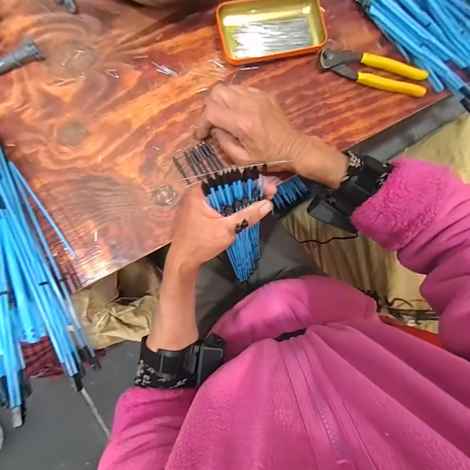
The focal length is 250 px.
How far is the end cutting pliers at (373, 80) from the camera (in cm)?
36.1
